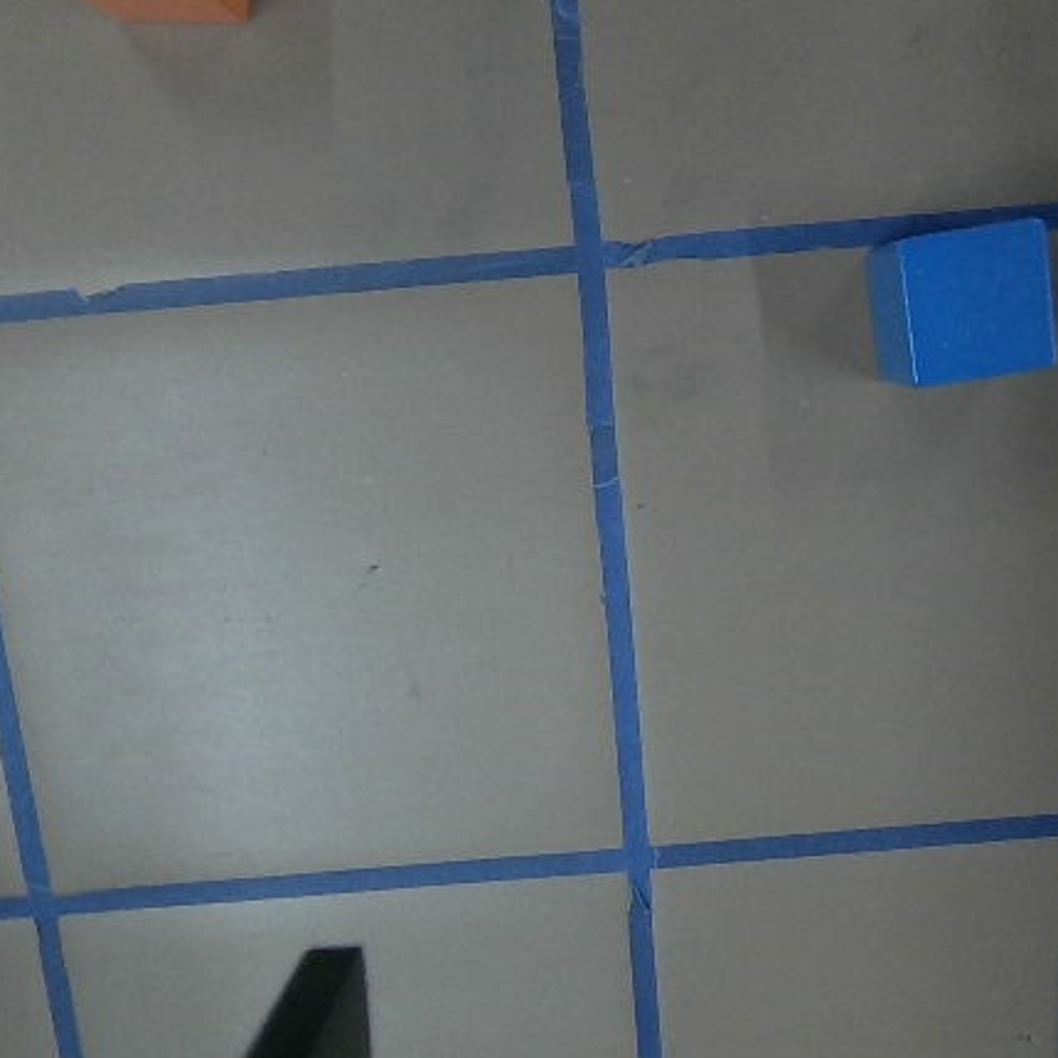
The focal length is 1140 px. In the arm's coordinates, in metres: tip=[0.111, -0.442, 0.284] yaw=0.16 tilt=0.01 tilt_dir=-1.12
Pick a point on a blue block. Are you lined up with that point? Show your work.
Blue block: at (958, 296)
Where the gripper would land: (652, 611)
Error right in the picture ≈ 0.102 m
Error up in the picture ≈ 0.113 m
Picture right, in the arm's axes = (cos(yaw), sin(yaw)) = (cos(0.16), sin(0.16)) = (0.987, 0.159)
Picture up, in the arm's axes = (-sin(yaw), cos(yaw)) = (-0.159, 0.987)
Move = error right × picture right + error up × picture up = 0.102 × (0.987, 0.159) + 0.113 × (-0.159, 0.987) = (0.083, 0.128) m
Goal = tip + move = (0.111, -0.442) + (0.083, 0.128) = (0.194, -0.314) m
Length of the move = √(0.083² + 0.128²) = 0.153 m
Lined up (within 0.02 m)? 0.153 ≥ 0.02, so no
